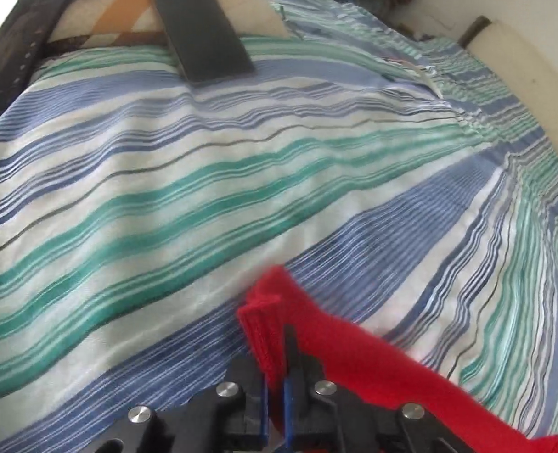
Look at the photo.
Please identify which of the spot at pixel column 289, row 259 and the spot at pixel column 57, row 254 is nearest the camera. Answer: spot at pixel column 57, row 254
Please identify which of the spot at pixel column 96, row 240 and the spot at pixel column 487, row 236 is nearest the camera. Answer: spot at pixel column 96, row 240
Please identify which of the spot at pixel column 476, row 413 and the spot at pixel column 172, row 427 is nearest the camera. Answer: spot at pixel column 172, row 427
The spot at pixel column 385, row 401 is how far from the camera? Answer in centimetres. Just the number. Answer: 12.4
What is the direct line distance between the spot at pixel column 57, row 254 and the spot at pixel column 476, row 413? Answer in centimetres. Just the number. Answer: 26.6
